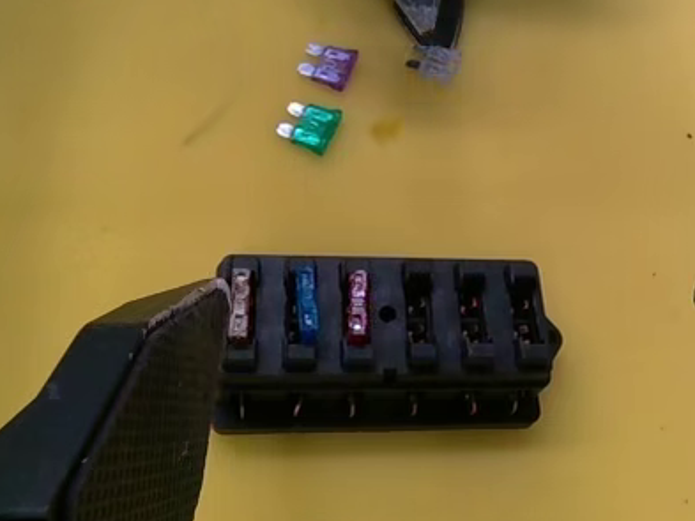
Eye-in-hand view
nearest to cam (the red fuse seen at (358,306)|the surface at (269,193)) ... the red fuse seen at (358,306)
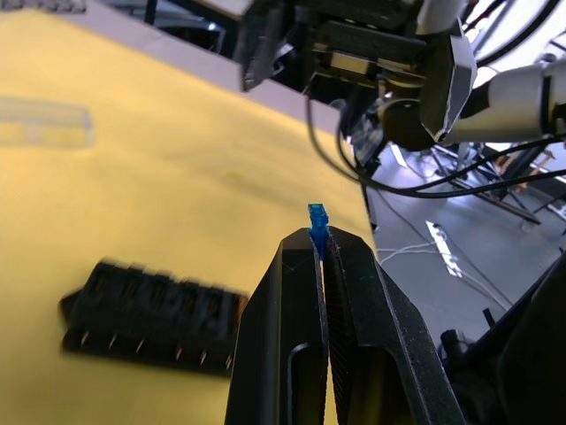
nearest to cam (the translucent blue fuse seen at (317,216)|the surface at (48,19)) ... the translucent blue fuse seen at (317,216)
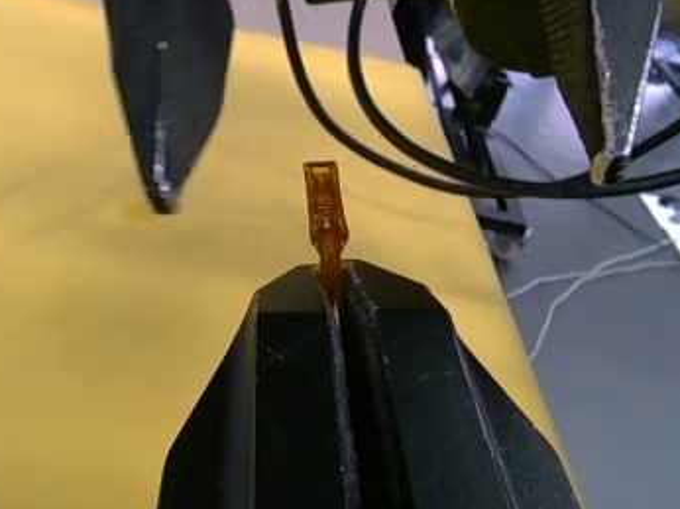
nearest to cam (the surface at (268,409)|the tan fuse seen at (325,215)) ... the surface at (268,409)
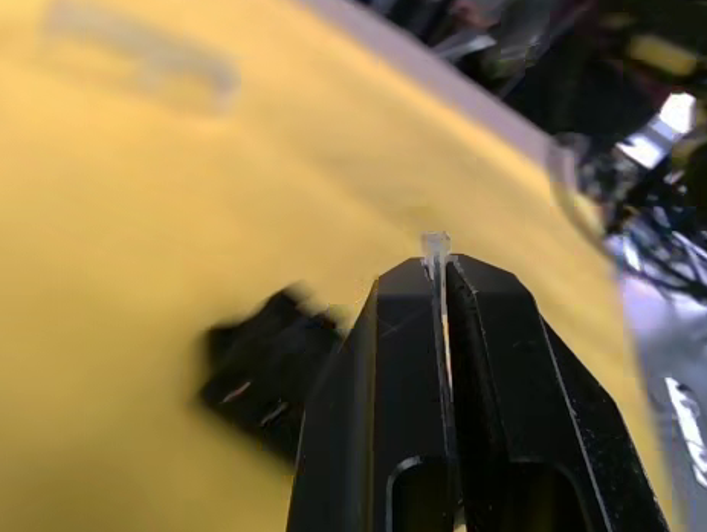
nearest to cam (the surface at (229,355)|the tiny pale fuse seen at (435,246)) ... the tiny pale fuse seen at (435,246)
